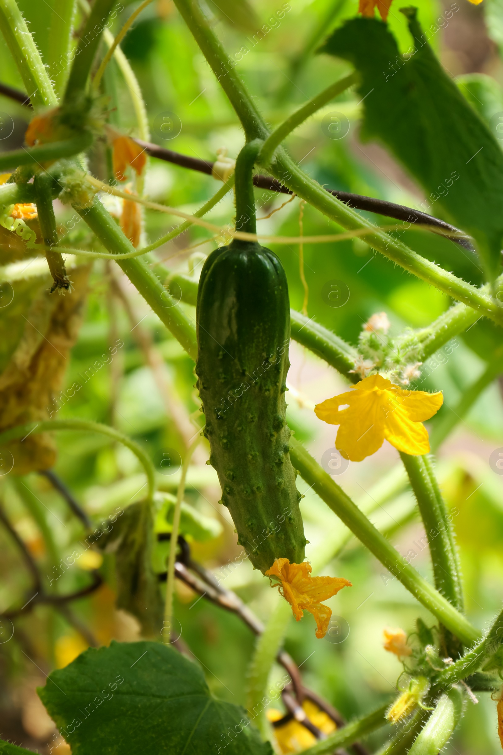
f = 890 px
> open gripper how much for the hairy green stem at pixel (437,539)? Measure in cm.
About 0.8 cm.
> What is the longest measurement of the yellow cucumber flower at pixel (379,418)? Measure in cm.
About 3.5 cm.
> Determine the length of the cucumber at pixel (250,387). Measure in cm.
About 11.9 cm.
